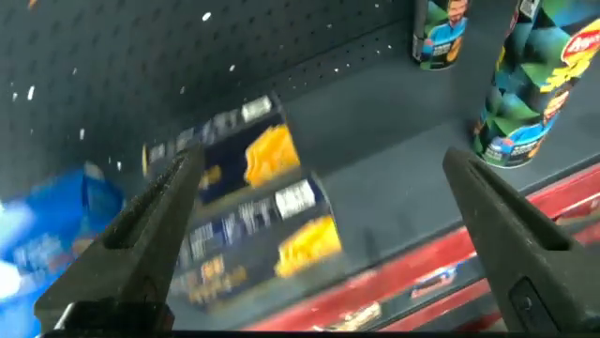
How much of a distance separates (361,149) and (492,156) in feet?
0.484

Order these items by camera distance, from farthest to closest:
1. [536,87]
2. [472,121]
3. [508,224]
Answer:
[472,121] > [536,87] > [508,224]

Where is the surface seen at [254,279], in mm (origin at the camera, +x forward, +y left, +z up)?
(294, 43, -101)

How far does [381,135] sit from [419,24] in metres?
0.157

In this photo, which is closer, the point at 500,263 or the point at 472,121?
the point at 500,263

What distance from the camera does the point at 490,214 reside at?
9.3 centimetres

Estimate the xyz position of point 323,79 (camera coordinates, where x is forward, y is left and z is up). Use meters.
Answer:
(0.477, -0.038, 0.146)

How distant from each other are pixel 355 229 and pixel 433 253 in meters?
0.084

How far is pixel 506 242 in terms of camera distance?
0.279 feet

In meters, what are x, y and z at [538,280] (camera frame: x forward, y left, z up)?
(0.073, -0.057, -0.025)

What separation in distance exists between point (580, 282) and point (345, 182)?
309 millimetres

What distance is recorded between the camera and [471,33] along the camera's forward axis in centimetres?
47.3

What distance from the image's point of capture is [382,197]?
355mm

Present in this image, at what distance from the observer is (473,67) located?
0.434m

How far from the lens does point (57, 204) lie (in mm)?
328

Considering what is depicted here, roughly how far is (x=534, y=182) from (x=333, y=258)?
23.4 centimetres

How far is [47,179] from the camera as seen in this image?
0.420 meters

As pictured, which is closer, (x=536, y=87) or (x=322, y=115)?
(x=536, y=87)

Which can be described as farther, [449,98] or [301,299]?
[449,98]

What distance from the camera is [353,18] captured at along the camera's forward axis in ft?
1.422

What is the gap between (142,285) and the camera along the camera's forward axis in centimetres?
7.6

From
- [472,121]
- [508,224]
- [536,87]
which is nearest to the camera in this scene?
[508,224]

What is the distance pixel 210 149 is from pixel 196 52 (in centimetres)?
14.1
